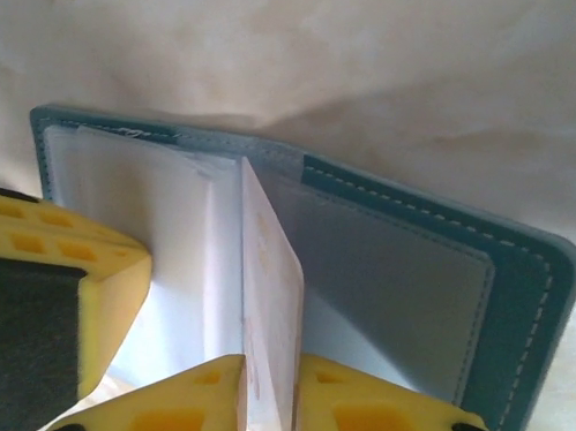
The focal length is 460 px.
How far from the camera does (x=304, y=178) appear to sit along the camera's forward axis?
0.114 m

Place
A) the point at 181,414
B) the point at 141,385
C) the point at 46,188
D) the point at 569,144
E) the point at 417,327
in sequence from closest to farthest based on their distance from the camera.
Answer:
the point at 181,414 < the point at 569,144 < the point at 417,327 < the point at 46,188 < the point at 141,385

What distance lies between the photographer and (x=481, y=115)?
0.309 ft

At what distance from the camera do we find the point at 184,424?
7.0 cm

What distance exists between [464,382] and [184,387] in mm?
75

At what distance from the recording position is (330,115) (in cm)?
10.7

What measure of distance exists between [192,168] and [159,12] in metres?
0.041

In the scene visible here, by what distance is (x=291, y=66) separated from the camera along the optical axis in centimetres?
10.6

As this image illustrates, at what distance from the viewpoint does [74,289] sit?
0.097 metres

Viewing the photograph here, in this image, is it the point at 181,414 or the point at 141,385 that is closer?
the point at 181,414

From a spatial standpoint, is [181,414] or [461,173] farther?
[461,173]

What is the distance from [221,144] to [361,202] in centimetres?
4.0

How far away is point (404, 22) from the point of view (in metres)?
0.093

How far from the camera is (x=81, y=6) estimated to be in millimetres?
123

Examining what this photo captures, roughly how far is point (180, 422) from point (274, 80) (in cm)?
7.7

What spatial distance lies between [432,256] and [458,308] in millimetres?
14

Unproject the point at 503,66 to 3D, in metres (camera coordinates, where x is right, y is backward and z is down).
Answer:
(0.042, -0.089, -0.029)

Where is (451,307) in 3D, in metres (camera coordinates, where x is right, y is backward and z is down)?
(0.039, -0.110, 0.022)

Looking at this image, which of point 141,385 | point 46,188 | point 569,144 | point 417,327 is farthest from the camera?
point 141,385

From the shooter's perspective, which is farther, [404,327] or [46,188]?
[46,188]

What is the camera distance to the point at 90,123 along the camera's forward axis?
13.6cm

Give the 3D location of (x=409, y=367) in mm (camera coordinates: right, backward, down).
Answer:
(31, -121, 40)
